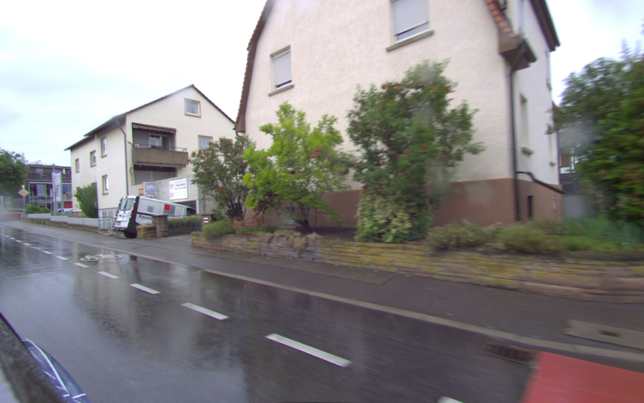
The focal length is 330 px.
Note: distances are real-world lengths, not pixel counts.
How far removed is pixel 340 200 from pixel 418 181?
423 centimetres

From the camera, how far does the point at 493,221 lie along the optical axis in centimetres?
730

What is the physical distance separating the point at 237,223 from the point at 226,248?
3.06 ft

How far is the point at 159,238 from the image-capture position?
1401 cm

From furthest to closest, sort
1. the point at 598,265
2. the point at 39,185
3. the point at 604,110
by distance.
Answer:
the point at 39,185 > the point at 604,110 > the point at 598,265

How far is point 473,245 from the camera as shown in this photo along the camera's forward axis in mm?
5461

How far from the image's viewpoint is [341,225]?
867 centimetres

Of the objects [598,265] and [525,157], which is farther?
[525,157]

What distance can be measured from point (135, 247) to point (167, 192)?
7252mm

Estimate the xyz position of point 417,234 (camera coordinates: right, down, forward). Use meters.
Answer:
(1.97, 0.66, 6.56)

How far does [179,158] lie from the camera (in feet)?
79.7

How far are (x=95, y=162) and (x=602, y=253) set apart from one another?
3697 cm

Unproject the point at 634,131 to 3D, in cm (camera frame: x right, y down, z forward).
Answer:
(476, -100, 502)

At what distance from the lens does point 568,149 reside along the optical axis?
6970 millimetres

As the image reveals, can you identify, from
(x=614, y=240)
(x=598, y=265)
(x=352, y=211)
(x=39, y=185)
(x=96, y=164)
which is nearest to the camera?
(x=598, y=265)

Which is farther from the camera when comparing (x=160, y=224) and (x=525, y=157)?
(x=160, y=224)

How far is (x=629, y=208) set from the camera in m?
5.74

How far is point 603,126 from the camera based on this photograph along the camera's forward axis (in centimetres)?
556

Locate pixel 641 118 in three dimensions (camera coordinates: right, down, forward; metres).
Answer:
(4.74, -1.17, 4.90)

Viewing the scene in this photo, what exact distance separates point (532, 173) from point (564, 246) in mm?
2931

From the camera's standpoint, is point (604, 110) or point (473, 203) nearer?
point (604, 110)

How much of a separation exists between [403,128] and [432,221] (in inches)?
73.0

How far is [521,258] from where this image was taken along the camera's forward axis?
4.88m
